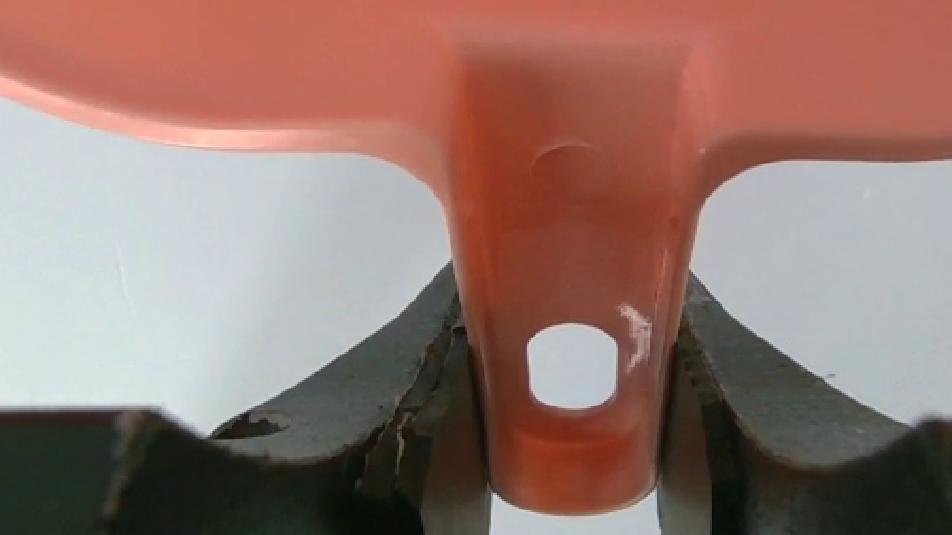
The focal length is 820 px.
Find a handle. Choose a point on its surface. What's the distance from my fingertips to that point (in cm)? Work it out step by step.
Where the fingertips would meet: at (579, 259), depth ≈ 14.9 cm
Handle: at (573, 205), depth ≈ 9.6 cm
Forward = object depth − fingertip depth = 9.6 − 14.9 = -5.3 cm
Right of the fingertips ≈ 0.0 cm
Down from the fingertips ≈ -1.3 cm
Distance = √(forward² + right² + down²) = √((-5.3)² + 0.0² + (-1.3)²) = 5.5 cm
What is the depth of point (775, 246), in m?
0.40
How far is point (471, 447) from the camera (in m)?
0.10
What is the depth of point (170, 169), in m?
0.34
